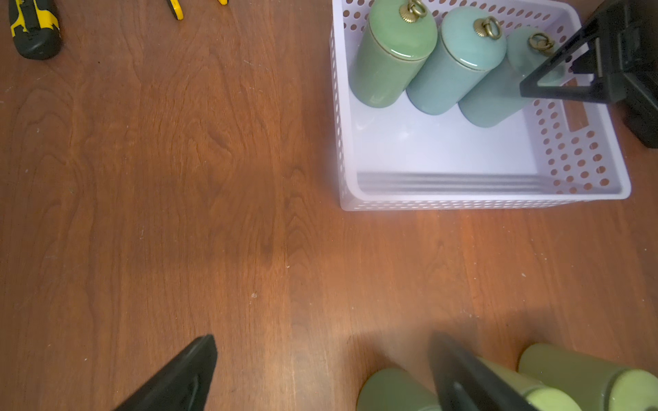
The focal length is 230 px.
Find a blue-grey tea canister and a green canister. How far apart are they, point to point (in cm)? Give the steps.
Blue-grey tea canister: at (494, 100), depth ~ 30.2 cm
Green canister: at (398, 41), depth ~ 23.9 cm
Difference across the image ~ 14.9 cm
Depth difference = 30.2 - 23.9 = 6.3 cm
Total distance = sqrt(difference across the image**2 + depth difference**2) = sqrt(14.9**2 + 6.3**2) = 16.2 cm
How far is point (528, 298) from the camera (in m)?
0.306
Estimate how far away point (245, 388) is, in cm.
23.0
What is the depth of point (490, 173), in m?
0.330
